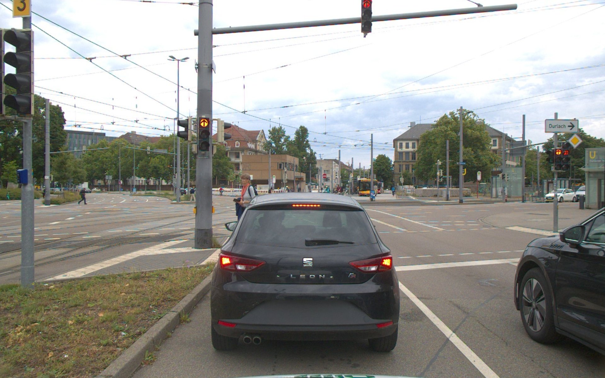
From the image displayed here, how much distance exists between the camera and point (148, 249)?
12942 mm

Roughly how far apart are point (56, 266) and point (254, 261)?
25.7ft

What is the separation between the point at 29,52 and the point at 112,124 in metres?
27.5

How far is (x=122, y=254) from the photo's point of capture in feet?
39.3

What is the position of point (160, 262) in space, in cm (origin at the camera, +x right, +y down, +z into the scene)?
(-301, 150, 1042)

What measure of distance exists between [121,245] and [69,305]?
8506mm

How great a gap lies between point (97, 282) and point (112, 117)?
27298mm

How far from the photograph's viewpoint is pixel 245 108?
27.9 m

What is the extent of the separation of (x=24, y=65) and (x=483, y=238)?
14732 millimetres

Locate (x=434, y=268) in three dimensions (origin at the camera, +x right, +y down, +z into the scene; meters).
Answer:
(2.55, 1.57, 10.21)

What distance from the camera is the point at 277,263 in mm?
4206

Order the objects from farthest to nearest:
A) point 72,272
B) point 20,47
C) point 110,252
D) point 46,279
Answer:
point 110,252, point 72,272, point 46,279, point 20,47

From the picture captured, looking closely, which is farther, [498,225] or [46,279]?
[498,225]

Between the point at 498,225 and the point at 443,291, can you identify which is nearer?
the point at 443,291

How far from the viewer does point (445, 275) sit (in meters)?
9.35

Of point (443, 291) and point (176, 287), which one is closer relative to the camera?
point (176, 287)

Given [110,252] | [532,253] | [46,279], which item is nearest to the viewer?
[532,253]

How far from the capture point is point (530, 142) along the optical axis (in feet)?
170

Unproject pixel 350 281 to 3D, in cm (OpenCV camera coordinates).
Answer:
(36, 74, 417)

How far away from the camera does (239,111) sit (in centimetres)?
2746

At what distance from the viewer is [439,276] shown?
9136 millimetres

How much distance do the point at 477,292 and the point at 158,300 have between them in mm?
4657

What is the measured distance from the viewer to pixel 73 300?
20.7 feet
